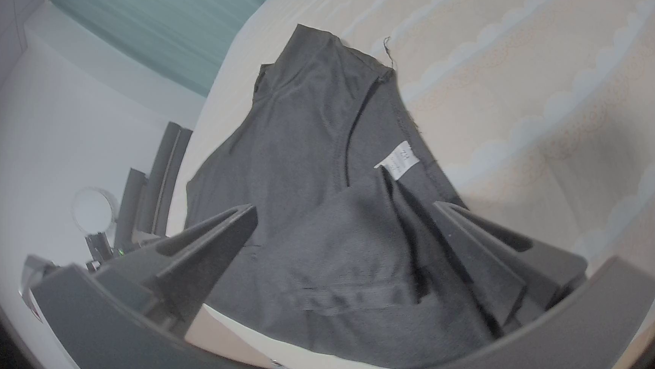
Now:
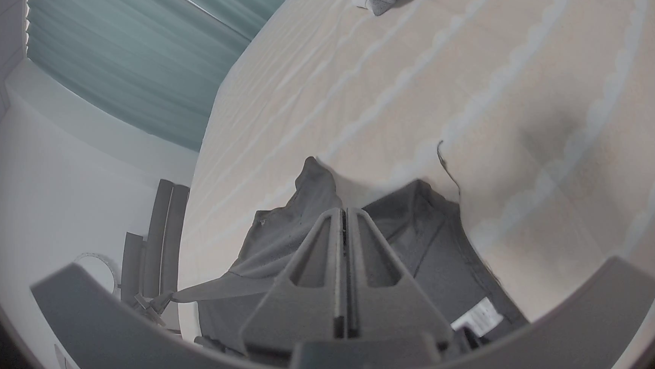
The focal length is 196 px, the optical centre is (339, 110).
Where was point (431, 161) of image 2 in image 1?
[380, 50]
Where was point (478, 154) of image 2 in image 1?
[411, 42]
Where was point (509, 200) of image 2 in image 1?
[427, 68]
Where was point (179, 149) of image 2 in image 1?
[190, 95]
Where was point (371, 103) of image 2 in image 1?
[351, 21]
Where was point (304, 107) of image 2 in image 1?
hidden
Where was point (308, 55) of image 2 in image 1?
out of view
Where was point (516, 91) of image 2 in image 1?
[450, 3]
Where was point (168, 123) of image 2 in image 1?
[183, 68]
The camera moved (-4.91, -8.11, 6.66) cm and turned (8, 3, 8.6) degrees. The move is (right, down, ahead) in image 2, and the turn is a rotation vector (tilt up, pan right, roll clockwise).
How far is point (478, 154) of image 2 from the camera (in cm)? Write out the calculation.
Same point in image 1: (411, 42)
Lens distortion: too large to triangulate
Estimated depth ≈ 12.2 cm
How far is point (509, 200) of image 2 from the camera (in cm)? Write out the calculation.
Same point in image 1: (427, 68)
Lens distortion: too large to triangulate
Estimated depth ≈ 9.5 cm
